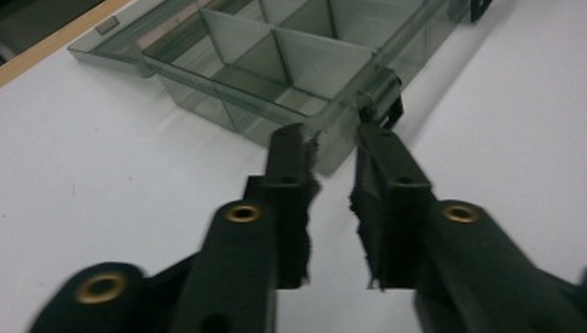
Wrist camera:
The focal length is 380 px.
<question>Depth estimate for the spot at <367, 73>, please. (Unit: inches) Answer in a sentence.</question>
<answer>The spot at <367, 73> lies at roughly 6.4 in from the camera.</answer>
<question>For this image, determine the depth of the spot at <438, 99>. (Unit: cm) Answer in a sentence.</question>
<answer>The z-distance from the camera to the spot at <438, 99> is 19.9 cm.</answer>
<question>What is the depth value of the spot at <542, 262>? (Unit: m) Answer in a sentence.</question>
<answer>In camera coordinates, the spot at <542, 262> has a depth of 0.134 m.</answer>
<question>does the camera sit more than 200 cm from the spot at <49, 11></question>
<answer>No</answer>
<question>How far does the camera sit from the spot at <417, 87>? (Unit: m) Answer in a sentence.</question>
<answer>The distance from the camera to the spot at <417, 87> is 0.209 m.</answer>
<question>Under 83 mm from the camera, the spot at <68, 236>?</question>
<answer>No</answer>
